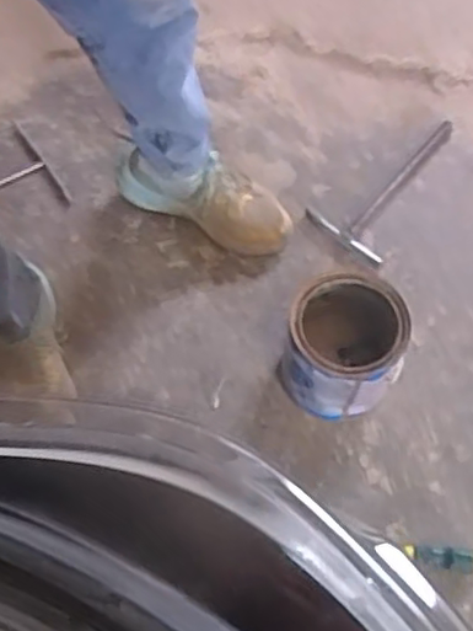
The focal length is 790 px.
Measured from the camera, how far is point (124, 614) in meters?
0.261

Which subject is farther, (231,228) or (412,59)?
(412,59)

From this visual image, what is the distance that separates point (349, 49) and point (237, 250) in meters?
0.508

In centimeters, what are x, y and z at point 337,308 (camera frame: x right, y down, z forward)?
(14.8, -0.9, 117.8)

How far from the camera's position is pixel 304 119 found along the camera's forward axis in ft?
4.650

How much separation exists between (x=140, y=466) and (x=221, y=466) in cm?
3.4

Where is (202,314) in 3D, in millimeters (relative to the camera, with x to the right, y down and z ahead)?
(-53, -1, 1220)

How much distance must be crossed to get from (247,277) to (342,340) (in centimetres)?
18.3

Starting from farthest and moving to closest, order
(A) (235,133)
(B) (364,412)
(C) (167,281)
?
1. (A) (235,133)
2. (C) (167,281)
3. (B) (364,412)

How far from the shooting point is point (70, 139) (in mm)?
1410

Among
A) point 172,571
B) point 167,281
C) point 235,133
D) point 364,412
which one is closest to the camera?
point 172,571

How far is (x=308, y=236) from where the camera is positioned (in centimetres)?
130.6

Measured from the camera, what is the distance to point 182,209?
1.304 m

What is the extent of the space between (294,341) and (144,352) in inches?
10.20

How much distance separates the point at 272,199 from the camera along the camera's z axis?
4.200 feet

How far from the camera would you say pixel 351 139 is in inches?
55.92

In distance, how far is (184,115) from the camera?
1.037 m

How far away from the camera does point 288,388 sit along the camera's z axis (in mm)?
1141

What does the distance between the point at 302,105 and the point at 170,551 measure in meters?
1.237

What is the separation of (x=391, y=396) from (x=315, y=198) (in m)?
0.375

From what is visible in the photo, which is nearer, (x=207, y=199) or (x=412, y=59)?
(x=207, y=199)

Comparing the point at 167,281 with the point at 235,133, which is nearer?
the point at 167,281

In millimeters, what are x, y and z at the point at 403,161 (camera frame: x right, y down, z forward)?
(284, -259, 1389)
